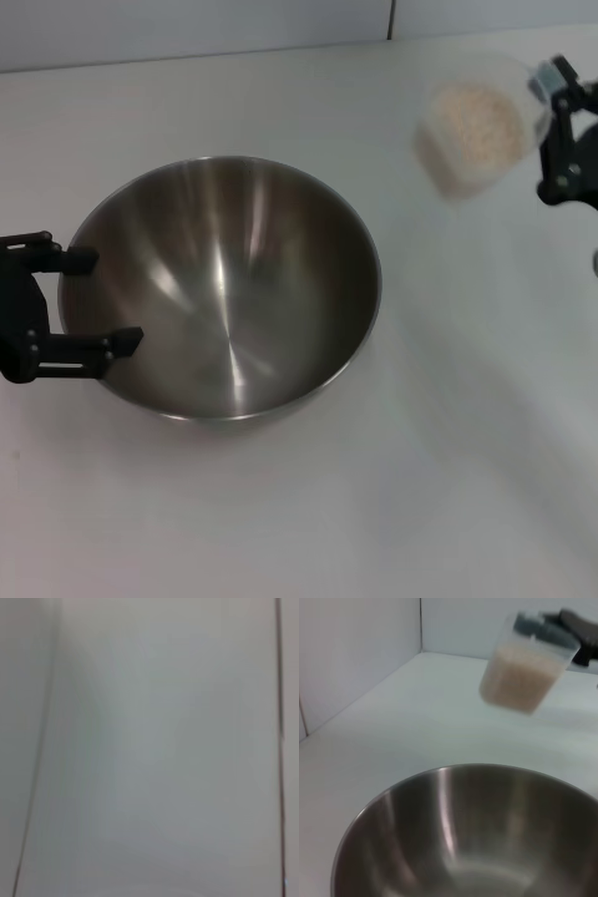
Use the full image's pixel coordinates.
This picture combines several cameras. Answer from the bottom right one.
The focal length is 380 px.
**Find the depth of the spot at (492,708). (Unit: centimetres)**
63.4cm

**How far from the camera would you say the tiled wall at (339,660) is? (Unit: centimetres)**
59.0cm

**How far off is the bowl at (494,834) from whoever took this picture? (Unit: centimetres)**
36.9cm

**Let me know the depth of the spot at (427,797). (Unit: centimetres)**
34.9cm

